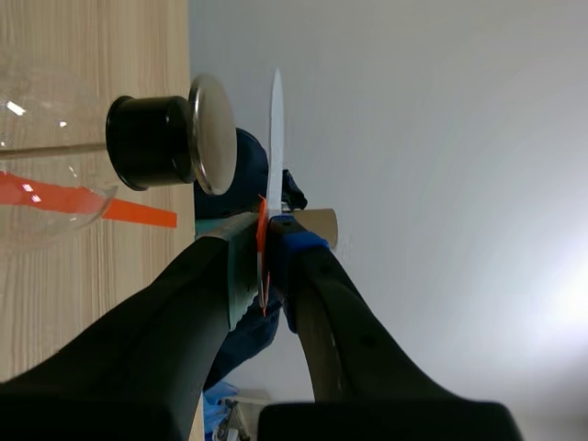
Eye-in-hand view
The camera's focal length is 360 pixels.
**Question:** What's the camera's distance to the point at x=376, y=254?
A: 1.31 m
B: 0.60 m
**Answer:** A

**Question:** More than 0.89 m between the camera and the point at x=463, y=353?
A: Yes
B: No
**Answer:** A

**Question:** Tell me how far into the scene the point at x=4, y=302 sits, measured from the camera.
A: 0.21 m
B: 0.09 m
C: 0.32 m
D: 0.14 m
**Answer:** A

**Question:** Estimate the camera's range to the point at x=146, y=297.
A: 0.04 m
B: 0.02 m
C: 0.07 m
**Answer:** C

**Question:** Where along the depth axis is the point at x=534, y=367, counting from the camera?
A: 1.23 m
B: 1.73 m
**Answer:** B

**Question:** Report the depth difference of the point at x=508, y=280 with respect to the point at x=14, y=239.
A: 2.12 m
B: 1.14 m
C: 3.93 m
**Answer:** B

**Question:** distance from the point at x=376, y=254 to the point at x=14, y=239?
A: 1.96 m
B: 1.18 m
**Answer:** B

